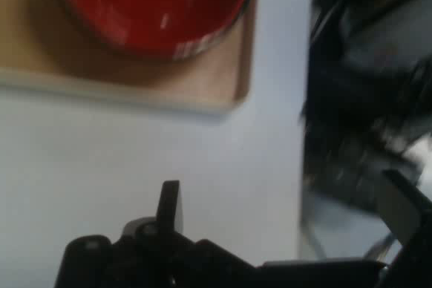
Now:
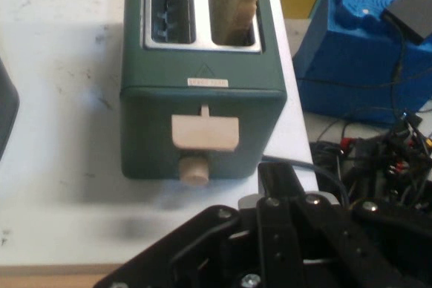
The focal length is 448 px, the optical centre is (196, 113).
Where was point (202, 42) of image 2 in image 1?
out of view
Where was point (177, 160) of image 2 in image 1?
out of view
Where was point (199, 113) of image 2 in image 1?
out of view
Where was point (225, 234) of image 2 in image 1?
moved
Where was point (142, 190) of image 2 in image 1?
out of view
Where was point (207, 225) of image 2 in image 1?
moved
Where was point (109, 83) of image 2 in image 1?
out of view
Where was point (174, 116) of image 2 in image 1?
out of view
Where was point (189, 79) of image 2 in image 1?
out of view
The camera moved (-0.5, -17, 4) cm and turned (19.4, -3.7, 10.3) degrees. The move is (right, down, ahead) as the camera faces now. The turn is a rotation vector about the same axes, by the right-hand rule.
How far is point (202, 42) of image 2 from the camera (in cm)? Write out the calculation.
Match in image 1: out of view, so can't triangulate
Estimated depth ≈ 35.1 cm
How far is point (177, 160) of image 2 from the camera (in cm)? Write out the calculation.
Match in image 1: out of view, so can't triangulate
Estimated depth ≈ 41.4 cm
